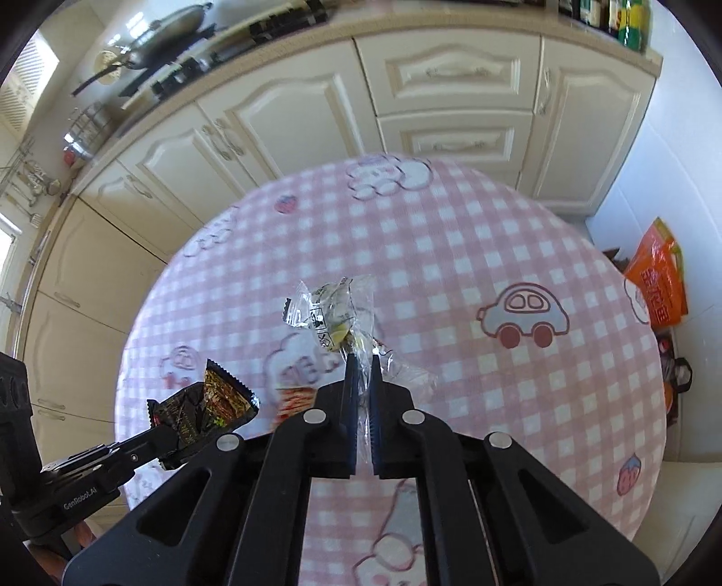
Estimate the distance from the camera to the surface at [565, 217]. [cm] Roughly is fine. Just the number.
84

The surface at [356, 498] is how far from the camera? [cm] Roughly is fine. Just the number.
15

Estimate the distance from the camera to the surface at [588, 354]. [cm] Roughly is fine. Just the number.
14

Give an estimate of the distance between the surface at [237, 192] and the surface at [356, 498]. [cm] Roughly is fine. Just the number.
90

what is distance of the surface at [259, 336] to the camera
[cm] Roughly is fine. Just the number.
21

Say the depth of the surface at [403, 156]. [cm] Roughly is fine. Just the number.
25

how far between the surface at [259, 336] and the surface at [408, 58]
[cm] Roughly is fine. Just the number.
58

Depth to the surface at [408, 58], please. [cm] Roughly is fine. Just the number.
41

